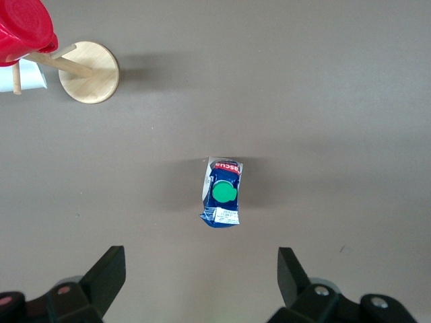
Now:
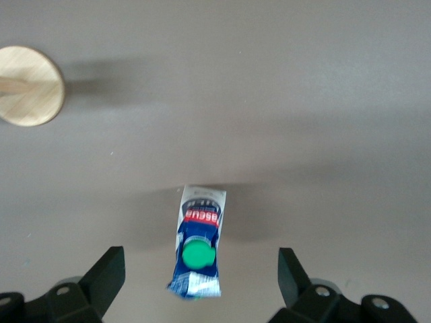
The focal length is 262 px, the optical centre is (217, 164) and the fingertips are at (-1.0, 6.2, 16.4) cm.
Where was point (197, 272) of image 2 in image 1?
[222, 208]
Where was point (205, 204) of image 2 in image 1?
[229, 161]
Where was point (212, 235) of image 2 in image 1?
[234, 180]
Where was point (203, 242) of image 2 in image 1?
[228, 183]
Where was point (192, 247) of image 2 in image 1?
[220, 186]
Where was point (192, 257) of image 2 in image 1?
[219, 193]
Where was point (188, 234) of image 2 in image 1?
[216, 178]
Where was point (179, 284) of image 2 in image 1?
[209, 214]
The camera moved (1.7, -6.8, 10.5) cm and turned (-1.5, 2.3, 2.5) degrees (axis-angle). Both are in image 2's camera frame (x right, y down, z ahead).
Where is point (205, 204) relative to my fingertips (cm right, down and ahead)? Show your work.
Same point in image 1: (229, 161)
Lens distortion: small
With the camera's turn undone = (229, 161) rotated by (1.5, -2.3, -2.5) degrees = (218, 154)
Parallax in y = 154 - 204 = -50 px
Pixels from centre = 154 - 164 = -10 px
Depth = (focal length * move down - pixels from centre * move ahead) / parallax = (262 * (-6.8) - (-10) * 10.5) / (-50) = (-1781.6 - (-105)) / (-50) = -1676.6 / (-50) = 33.5 cm
Right of the camera = (x - centre x) * depth / focal length = (205 - 217) * 33.5 / 262 = -1.5 cm
Down from the camera = (y - centre y) * depth / focal length = (204 - 164) * 33.5 / 262 = 5.1 cm
From the fingertips = (right, down, depth) - fingertips = (-1.5, 5.1, 33.5) - (-1.0, 6.2, 16.4) = (-0.5, -1.1, 17.1) cm
Would closing now pinch that exact spot? no
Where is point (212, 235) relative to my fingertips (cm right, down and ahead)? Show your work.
Same point in image 1: (234, 180)
Lens distortion: small
With the camera's turn undone = (234, 180) rotated by (1.5, -2.3, -2.5) degrees = (224, 173)
Parallax in y = 173 - 235 = -62 px
Pixels from centre = 173 - 164 = 9 px
Depth = (focal length * move down - pixels from centre * move ahead) / parallax = (262 * (-6.8) - 9 * 10.5) / (-62) = (-1781.6 - 94.5) / (-62) = -1876.1 / (-62) = 30.3 cm
Right of the camera = (x - centre x) * depth / focal length = (212 - 217) * 30.3 / 262 = -0.6 cm
Down from the camera = (y - centre y) * depth / focal length = (235 - 164) * 30.3 / 262 = 8.2 cm
From the fingertips = (right, down, depth) - fingertips = (-0.6, 8.2, 30.3) - (-1.0, 6.2, 16.4) = (0.4, 2.0, 13.9) cm
Would closing now pinch that exact spot? no
